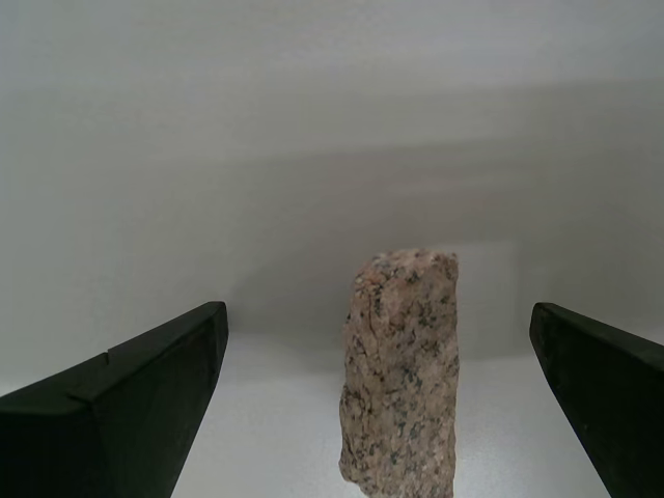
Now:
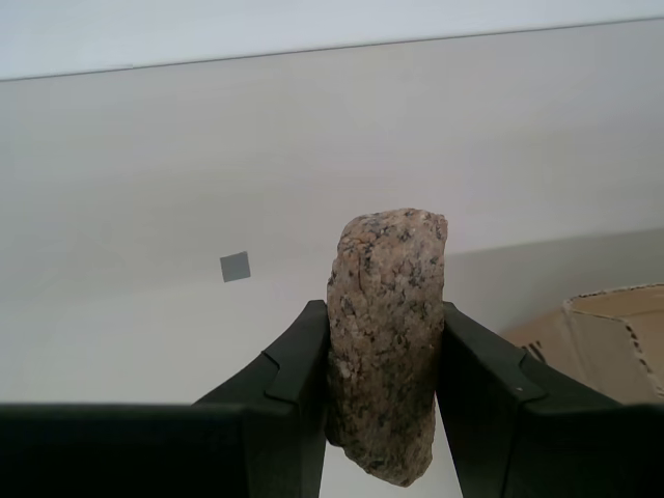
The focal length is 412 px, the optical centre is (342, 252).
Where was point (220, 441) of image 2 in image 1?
on the gripper
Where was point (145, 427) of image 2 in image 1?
on the gripper
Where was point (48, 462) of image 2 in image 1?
on the gripper
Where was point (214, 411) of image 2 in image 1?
on the gripper
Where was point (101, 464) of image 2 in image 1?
on the gripper
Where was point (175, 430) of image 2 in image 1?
on the gripper
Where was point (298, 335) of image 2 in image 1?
on the gripper
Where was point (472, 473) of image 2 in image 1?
on the gripper
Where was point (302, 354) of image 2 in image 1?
on the gripper
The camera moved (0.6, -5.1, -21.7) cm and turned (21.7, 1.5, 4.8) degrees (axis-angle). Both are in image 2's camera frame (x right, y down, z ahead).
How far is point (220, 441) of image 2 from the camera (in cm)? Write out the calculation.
Same point in image 1: it moves with the camera, so can't triangulate
Depth by eye ≈ 3.6 cm
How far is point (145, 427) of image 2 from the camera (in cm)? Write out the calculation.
Same point in image 1: it moves with the camera, so can't triangulate
Depth by eye ≈ 3.5 cm
